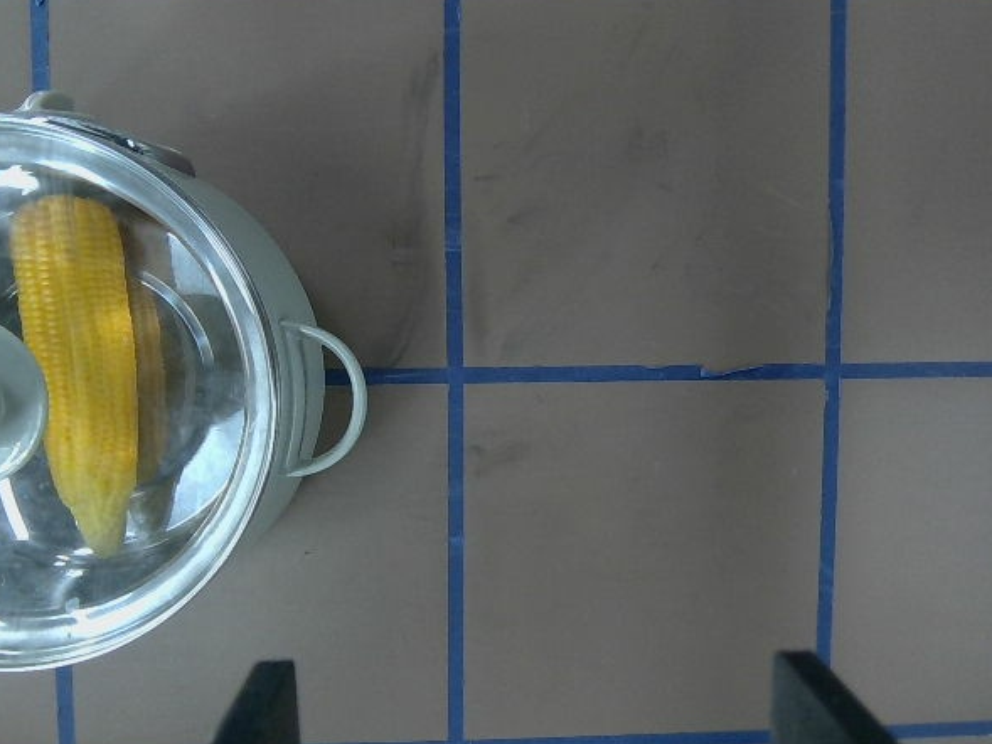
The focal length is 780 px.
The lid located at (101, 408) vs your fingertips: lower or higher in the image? Higher
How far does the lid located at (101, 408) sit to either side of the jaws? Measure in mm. Left by 193 mm
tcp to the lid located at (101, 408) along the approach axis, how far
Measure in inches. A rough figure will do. ~9 in
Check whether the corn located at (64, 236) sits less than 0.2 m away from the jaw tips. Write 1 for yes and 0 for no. 0
